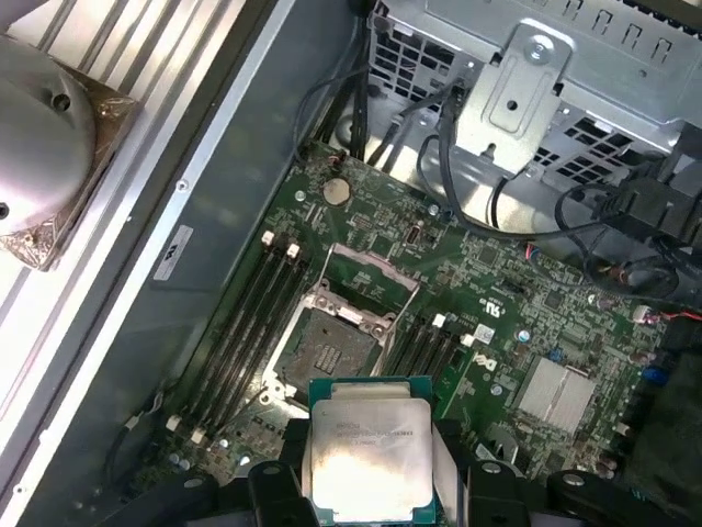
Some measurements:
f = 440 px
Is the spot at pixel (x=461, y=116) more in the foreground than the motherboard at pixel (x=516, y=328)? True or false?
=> True
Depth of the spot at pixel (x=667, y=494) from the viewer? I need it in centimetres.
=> Approximately 25.3 centimetres
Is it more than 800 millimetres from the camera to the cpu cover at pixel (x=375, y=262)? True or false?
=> False
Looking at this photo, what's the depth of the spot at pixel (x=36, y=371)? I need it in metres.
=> Approximately 0.341 metres
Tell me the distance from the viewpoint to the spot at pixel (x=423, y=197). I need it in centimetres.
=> Approximately 32.6 centimetres
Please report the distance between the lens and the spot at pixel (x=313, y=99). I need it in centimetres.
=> Approximately 30.8 centimetres
